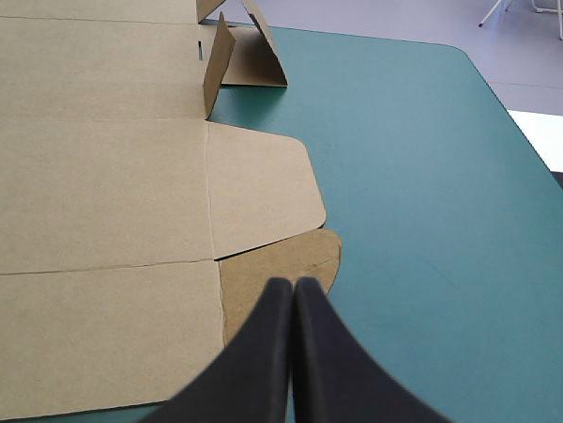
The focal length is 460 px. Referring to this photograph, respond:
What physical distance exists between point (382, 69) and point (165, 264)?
440mm

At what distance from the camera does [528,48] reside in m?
2.726

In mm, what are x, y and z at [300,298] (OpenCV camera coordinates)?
(4, 20, 106)

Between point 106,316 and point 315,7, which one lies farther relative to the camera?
point 315,7

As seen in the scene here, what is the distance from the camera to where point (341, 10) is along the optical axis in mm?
2883

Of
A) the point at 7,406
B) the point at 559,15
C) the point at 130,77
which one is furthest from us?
the point at 559,15

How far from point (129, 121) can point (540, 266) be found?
400 mm

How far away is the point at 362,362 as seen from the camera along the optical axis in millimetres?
82

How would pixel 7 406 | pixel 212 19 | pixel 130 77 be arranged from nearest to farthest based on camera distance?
1. pixel 7 406
2. pixel 130 77
3. pixel 212 19

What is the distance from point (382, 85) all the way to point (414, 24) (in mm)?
2528

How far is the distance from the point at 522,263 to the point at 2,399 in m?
0.373

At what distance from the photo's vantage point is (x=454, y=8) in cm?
313.0

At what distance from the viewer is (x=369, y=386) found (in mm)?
74

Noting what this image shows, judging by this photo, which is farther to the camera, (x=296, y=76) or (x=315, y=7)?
(x=315, y=7)

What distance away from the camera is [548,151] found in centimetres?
58.2

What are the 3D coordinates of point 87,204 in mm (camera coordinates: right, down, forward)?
(-156, -6, 378)

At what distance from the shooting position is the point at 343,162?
46.1cm

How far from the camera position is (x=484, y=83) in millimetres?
631

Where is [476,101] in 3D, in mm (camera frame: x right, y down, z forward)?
(249, -142, 589)

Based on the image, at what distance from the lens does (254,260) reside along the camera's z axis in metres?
0.352

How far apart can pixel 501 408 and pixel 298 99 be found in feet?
1.245

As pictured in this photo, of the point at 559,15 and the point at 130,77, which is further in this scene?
the point at 559,15

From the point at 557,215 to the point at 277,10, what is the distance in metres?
2.652
